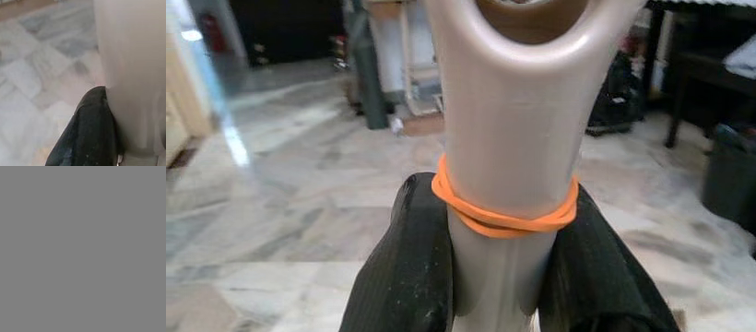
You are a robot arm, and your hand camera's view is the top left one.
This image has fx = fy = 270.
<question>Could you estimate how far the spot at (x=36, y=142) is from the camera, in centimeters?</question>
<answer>107.7 cm.</answer>
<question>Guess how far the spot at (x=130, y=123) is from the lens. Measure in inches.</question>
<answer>2.8 in.</answer>
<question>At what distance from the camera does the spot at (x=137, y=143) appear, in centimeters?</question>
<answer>7.4 cm.</answer>
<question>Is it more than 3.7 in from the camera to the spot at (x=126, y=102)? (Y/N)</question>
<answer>N.</answer>
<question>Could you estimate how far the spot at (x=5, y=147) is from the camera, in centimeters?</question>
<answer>109.3 cm.</answer>
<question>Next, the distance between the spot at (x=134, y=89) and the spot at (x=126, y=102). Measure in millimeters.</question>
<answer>5 mm.</answer>
